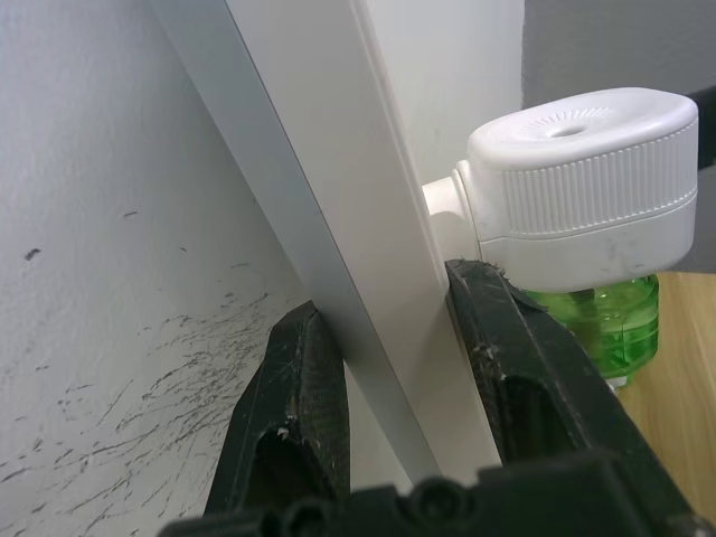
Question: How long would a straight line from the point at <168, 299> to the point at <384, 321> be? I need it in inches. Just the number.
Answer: 2.2

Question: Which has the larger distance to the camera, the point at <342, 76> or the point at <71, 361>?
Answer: point at <71, 361>

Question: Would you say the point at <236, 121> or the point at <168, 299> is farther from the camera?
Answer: point at <168, 299>

